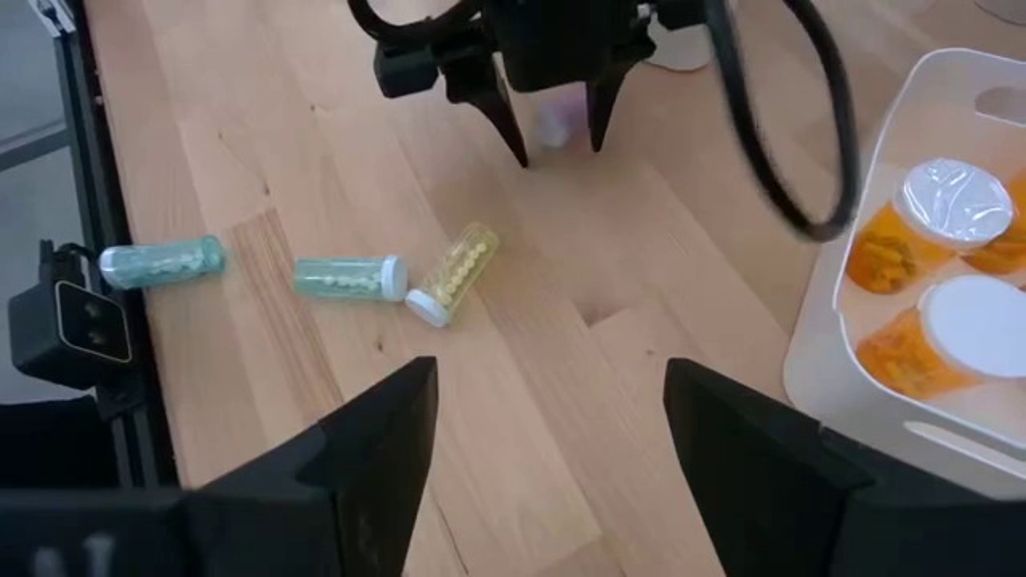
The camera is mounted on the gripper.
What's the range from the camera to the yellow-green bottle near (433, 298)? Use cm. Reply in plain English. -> Somewhere near 28.9 cm.
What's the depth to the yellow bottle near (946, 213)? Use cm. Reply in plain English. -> It's roughly 23.8 cm from the lens.
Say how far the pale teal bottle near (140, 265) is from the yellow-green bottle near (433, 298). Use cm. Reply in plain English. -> About 18.5 cm, straight-line.
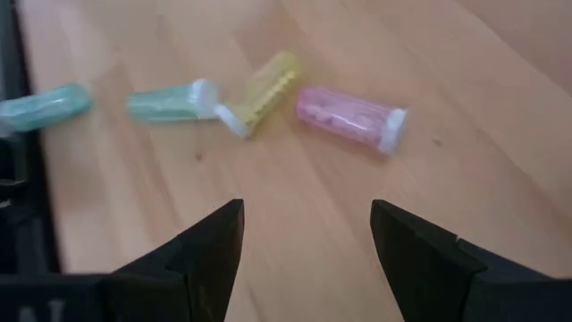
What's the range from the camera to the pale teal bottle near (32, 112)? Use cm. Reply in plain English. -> Somewhere near 23.4 cm.
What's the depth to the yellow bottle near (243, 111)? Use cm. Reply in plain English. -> It's roughly 18.6 cm from the lens.
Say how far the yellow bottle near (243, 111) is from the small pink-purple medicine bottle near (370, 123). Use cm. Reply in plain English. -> About 7.9 cm, straight-line.
